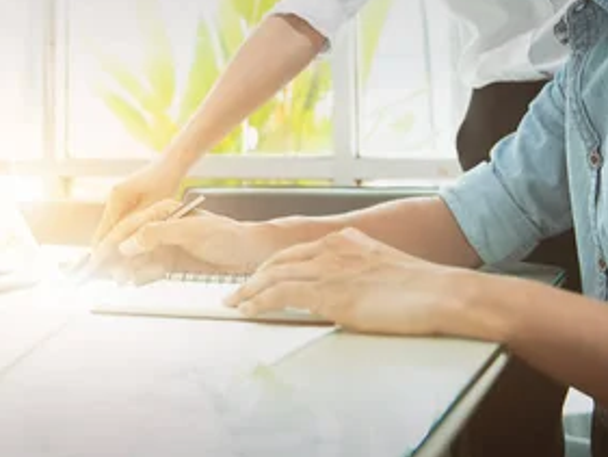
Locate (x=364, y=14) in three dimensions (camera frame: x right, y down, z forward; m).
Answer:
(0.20, -0.73, 2.78)

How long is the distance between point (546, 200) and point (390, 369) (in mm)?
589

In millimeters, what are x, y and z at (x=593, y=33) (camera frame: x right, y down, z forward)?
(304, -207, 905)

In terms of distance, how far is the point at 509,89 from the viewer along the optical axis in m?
1.46

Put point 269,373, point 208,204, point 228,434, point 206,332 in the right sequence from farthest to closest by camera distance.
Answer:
point 208,204 → point 206,332 → point 269,373 → point 228,434

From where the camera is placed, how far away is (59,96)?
3212 mm

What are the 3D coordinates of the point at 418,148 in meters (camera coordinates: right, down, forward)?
(0.38, -0.27, 2.82)

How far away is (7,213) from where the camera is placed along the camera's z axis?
1.18 meters

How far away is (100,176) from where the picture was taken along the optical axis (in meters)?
3.16

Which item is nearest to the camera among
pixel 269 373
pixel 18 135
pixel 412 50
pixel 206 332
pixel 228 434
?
pixel 228 434

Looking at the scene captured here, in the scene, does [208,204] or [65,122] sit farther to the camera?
[65,122]

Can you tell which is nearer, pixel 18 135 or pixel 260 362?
pixel 260 362

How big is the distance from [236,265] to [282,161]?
179 centimetres

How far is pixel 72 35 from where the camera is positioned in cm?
318

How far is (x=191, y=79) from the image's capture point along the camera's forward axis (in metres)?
2.98

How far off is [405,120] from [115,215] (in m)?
1.73

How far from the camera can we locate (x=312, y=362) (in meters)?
0.62

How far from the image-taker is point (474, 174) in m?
1.17

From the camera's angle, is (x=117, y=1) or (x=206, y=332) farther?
(x=117, y=1)

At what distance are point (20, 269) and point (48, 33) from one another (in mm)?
2305

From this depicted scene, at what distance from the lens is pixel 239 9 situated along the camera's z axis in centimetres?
290

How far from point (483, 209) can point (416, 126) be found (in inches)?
67.2

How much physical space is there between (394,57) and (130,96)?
101 centimetres
